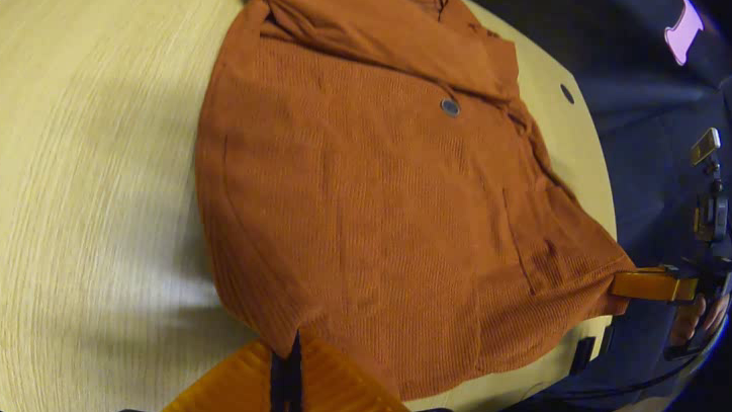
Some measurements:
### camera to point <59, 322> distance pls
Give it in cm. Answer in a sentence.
Measured from the camera, point <59, 322> is 11.7cm away.

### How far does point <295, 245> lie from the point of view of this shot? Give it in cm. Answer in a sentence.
Point <295, 245> has a depth from the camera of 20.2cm.

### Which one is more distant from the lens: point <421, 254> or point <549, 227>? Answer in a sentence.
Ranking point <421, 254> and point <549, 227> by depth, the farther comes out as point <549, 227>.

